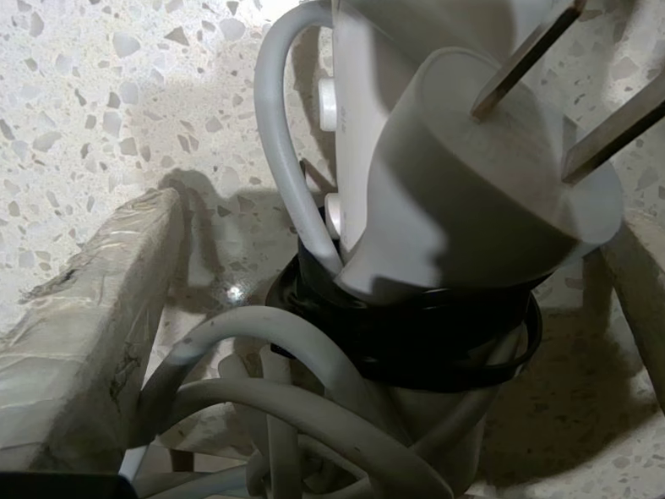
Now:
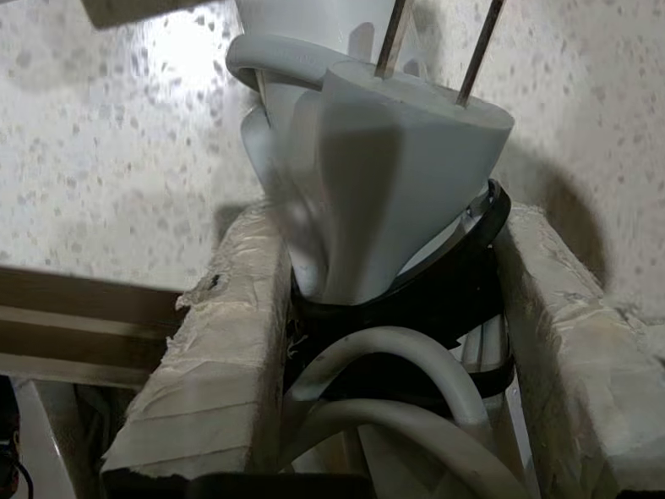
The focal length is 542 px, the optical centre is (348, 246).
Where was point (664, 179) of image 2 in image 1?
out of view
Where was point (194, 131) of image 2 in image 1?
hidden
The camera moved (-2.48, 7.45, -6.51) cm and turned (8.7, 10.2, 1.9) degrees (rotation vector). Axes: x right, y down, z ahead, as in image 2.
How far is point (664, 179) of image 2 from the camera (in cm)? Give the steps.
Same point in image 1: out of view, so can't triangulate
Estimated depth ≈ 23.0 cm
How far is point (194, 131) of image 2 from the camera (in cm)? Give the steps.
Same point in image 1: hidden, so can't triangulate
Estimated depth ≈ 19.0 cm
